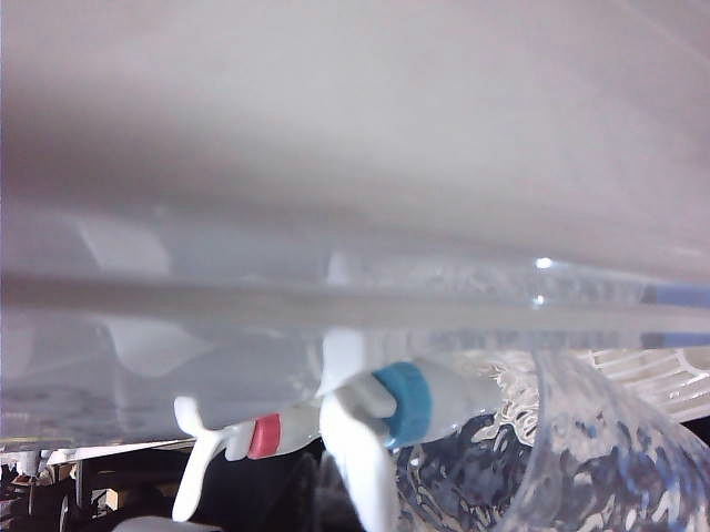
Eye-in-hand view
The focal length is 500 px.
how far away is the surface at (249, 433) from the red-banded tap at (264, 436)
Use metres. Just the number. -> 0.007
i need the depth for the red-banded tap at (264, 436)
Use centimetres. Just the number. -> 22.3
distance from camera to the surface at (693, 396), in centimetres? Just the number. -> 25.6
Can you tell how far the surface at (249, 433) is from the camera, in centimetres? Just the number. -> 22.4
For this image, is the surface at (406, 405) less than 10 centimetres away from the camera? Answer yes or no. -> no
